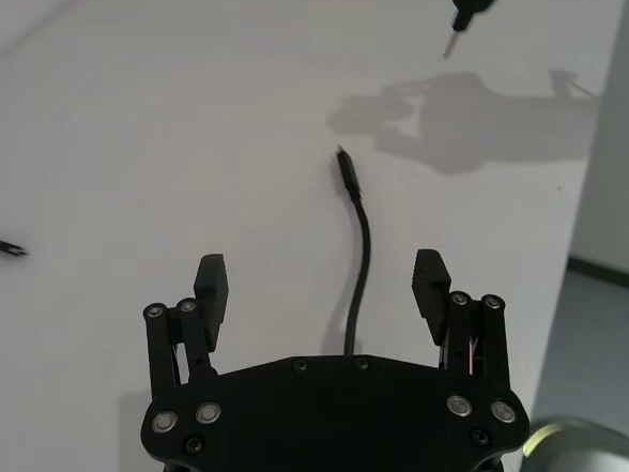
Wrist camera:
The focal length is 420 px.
* **more distant of the surface at <219, 462> / the surface at <33, 371>:** The surface at <33, 371>
* **Euclidean the surface at <545, 12>–the surface at <219, 462>:** 46 cm
* **direct distance the surface at <33, 371>–the surface at <473, 131>:** 34 cm
* **the surface at <473, 131> observed depth:** 31 cm
* **straight-line distance the surface at <316, 369> to the surface at <460, 383>:** 4 cm
* **the surface at <532, 113> camera depth:** 31 cm
* **camera-nearest of the surface at <545, 12> and the surface at <316, 369>:** The surface at <316, 369>
* **the surface at <460, 383> depth:** 11 cm
